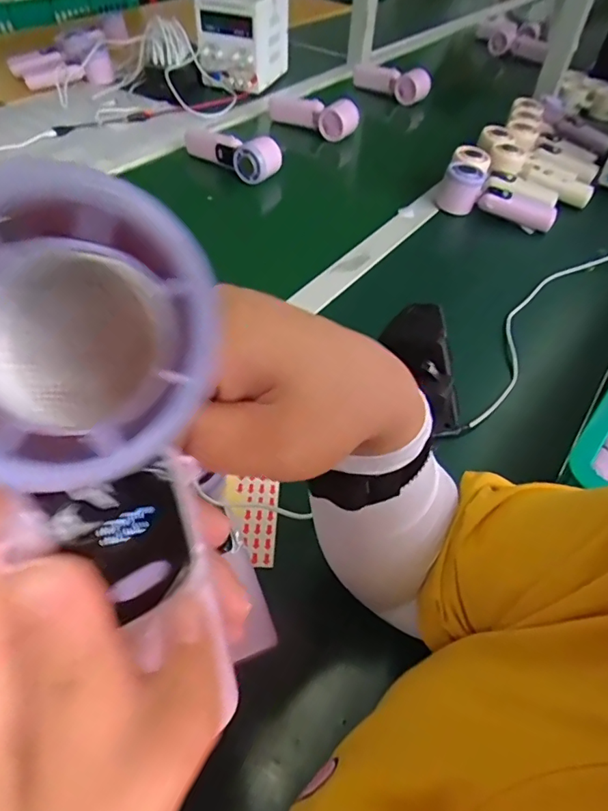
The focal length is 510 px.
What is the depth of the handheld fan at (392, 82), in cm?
108.6
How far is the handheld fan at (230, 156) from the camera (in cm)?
80.9
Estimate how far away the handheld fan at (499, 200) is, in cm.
73.7
